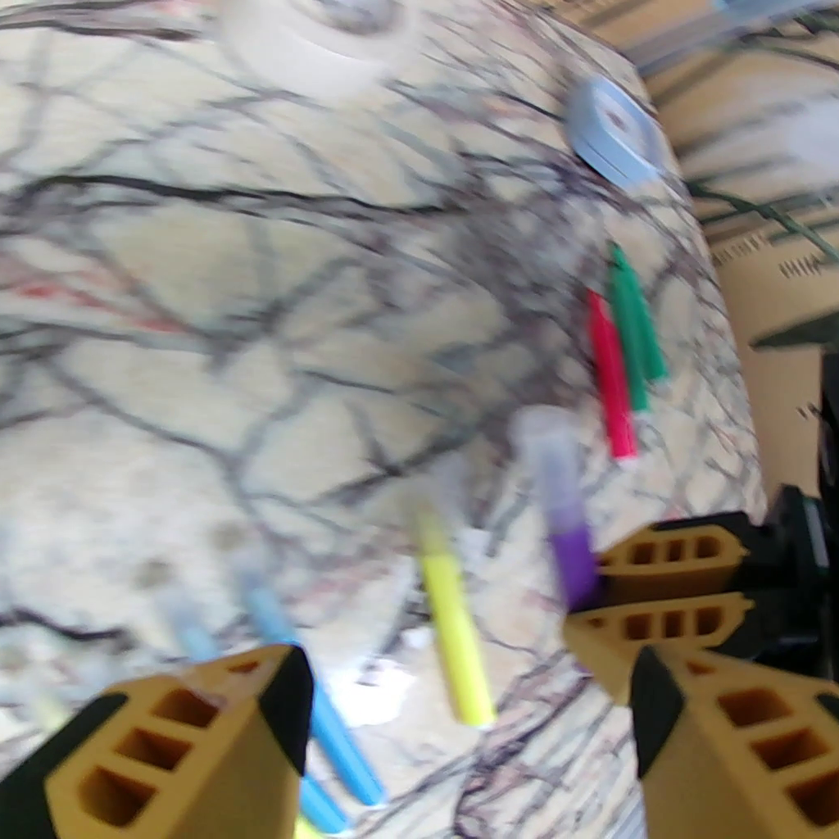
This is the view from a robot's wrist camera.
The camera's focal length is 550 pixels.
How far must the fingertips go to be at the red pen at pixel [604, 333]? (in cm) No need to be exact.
30
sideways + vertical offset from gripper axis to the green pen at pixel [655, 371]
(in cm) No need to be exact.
16 to the right, then 8 down
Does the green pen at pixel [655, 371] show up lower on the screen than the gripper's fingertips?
no
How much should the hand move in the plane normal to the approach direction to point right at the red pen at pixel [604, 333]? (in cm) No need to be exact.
11 to the right, then 4 down
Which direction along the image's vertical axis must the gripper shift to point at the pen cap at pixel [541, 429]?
up
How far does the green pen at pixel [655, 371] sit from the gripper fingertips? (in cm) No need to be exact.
36
